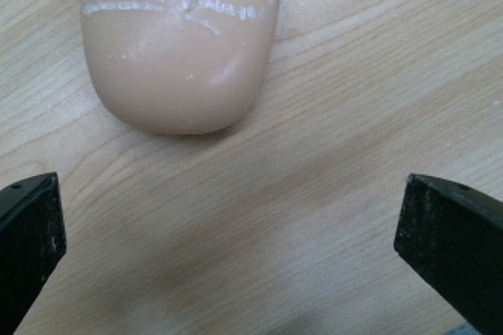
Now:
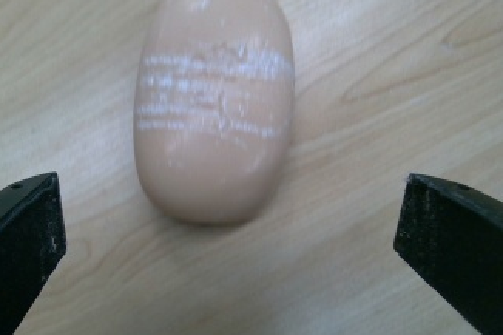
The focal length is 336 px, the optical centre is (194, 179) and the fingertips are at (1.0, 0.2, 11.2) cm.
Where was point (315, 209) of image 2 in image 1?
[308, 118]
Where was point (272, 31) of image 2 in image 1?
out of view
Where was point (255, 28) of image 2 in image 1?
out of view
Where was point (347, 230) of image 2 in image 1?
[345, 143]
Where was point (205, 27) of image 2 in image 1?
out of view
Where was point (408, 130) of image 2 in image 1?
[427, 19]
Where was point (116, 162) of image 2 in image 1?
[69, 69]
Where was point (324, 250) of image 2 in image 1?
[316, 168]
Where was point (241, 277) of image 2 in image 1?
[220, 199]
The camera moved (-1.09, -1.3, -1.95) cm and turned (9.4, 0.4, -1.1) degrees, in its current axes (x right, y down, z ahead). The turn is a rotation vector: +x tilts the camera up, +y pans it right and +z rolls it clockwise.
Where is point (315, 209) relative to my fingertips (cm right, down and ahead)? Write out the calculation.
In image 1: (308, 118)
Lens distortion: small
With the camera's turn undone = (308, 118) rotated by (-9.4, -0.4, 1.1) degrees = (304, 176)
Parallax in y = 176 − 209 = -33 px
Pixels from centre = 176 − 179 = -3 px
Depth = (focal length × move down − pixels from centre × move ahead) ÷ parallax = (336 × (-1.3) − (-3) × (-1.95)) ÷ (-33) = (-436.8 − 5.85) ÷ (-33) = -442.65 ÷ (-33) = 13.4 cm
Right of the camera = (x − centre x) × depth ÷ focal length = (315 − 194) × 13.4 ÷ 336 = 4.8 cm
Down from the camera = (y − centre y) × depth ÷ focal length = (209 − 179) × 13.4 ÷ 336 = 1.2 cm
From the fingertips = (right, down, depth) − fingertips = (4.8, 1.2, 13.4) − (1.0, 0.2, 11.2) = (3.8, 1.0, 2.2) cm
Is that point where the fingertips would close? no
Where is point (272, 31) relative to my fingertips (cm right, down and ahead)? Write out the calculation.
In image 1: out of view, so can't triangulate
Depth ≈ 11.8 cm
Right of the camera = (x − centre x) × depth ÷ focal length = (272 − 194) × 11.8 ÷ 336 = 2.7 cm
Down from the camera = (y − centre y) × depth ÷ focal length = (31 − 179) × 11.8 ÷ 336 = -5.2 cm
From the fingertips = (right, down, depth) − fingertips = (2.7, -5.2, 11.8) − (1.0, 0.2, 11.2) = (1.7, -5.4, 0.6) cm
Is that point where the fingertips would close? no
